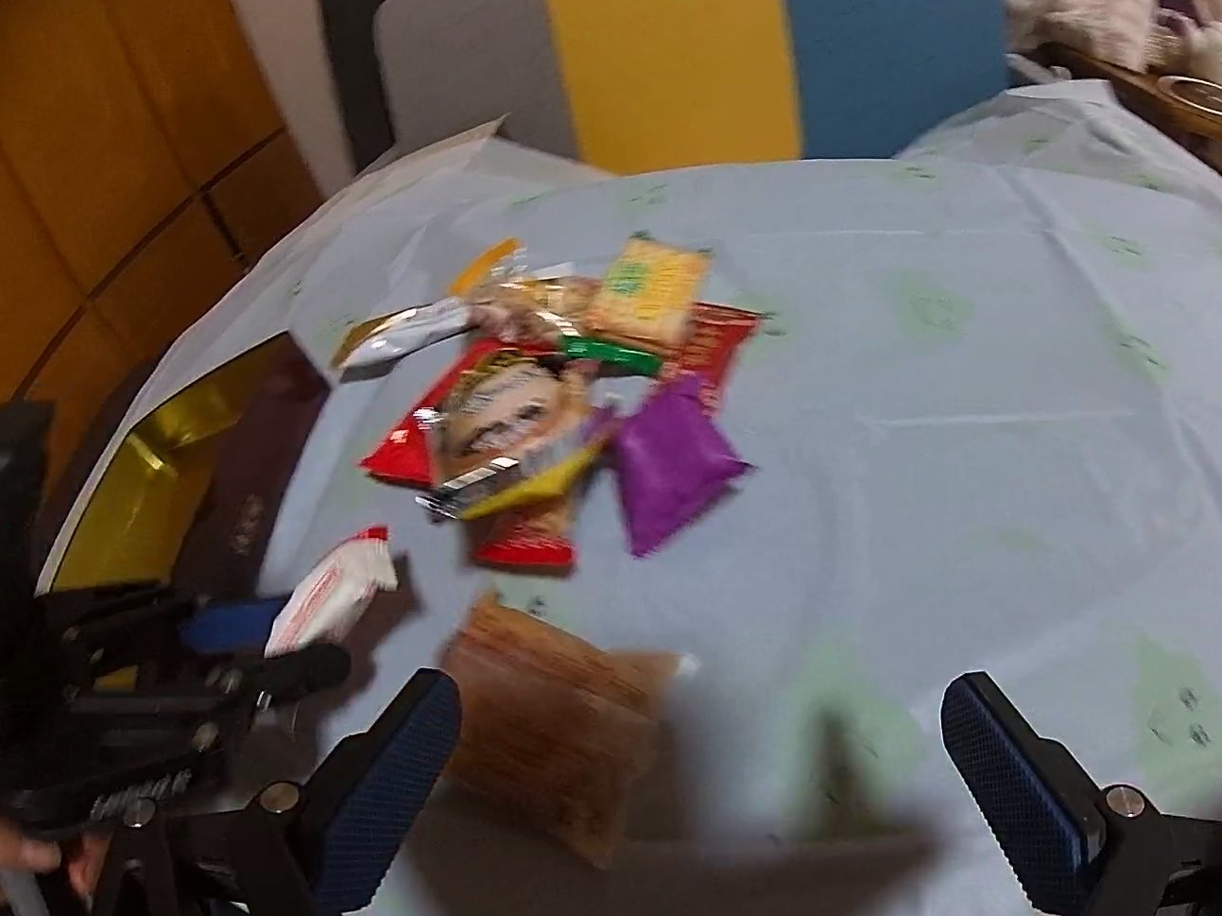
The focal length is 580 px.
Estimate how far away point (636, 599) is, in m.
0.209
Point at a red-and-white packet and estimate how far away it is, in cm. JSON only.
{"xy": [323, 608], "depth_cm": 17.8}
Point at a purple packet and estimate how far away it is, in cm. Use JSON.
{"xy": [675, 462], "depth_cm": 21.8}
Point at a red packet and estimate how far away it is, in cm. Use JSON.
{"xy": [716, 330], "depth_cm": 28.1}
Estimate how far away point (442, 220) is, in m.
0.453
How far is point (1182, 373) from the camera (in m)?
0.227
